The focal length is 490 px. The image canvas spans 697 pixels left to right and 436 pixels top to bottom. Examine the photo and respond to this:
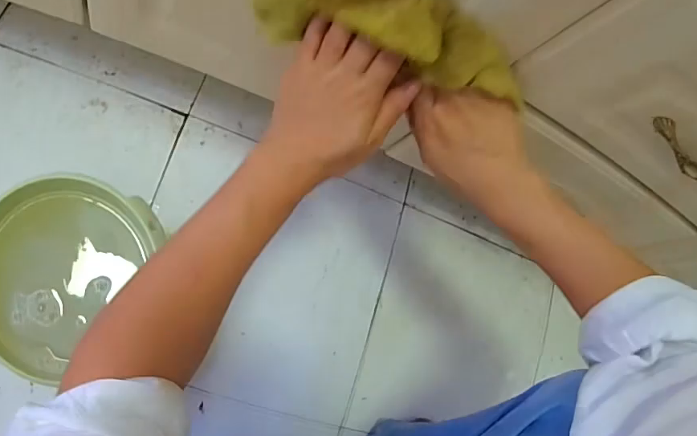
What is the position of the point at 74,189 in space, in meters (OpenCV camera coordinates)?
(-0.265, -0.028, 0.427)

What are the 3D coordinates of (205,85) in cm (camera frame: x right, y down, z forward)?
(-17.4, -16.4, 57.2)

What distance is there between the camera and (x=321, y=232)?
1.983ft

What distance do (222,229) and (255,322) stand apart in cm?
27.8

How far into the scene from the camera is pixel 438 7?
29.9 cm

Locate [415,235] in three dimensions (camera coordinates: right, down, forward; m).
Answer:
(0.089, 0.023, 0.648)

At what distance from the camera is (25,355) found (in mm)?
392

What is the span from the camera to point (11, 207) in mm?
393

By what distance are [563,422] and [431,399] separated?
368mm

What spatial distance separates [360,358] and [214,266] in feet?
1.15

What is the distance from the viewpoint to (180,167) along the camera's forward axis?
0.55 m

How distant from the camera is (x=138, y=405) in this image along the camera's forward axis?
24.0 cm

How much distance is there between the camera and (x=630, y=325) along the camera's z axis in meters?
0.29

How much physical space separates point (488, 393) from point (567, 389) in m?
0.38

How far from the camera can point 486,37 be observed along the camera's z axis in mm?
318

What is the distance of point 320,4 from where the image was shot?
302 mm
